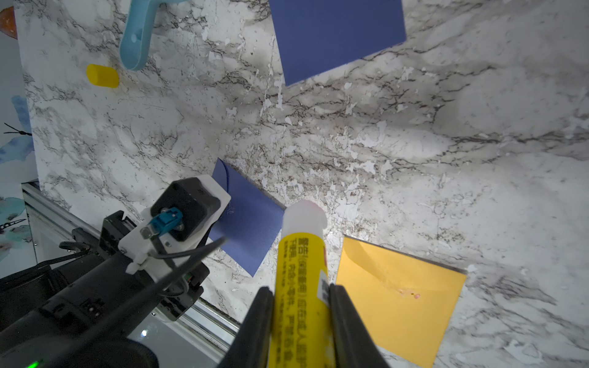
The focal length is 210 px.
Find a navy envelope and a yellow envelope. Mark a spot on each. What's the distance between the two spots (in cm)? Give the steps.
Navy envelope: pixel (328, 32), depth: about 18.7 cm
Yellow envelope: pixel (403, 292), depth: about 20.8 cm
Offset in the image plane: about 24.3 cm
Depth offset = 20.8 - 18.7 = 2.1 cm
Total distance = sqrt(offset in the image plane^2 + depth offset^2) = sqrt(24.3^2 + 2.1^2) = 24.4 cm
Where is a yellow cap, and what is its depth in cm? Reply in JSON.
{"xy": [103, 75], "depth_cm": 28.1}
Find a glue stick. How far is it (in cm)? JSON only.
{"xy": [301, 344], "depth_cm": 6.2}
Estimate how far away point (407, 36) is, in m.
0.17
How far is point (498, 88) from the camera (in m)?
0.15
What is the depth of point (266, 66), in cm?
21.4
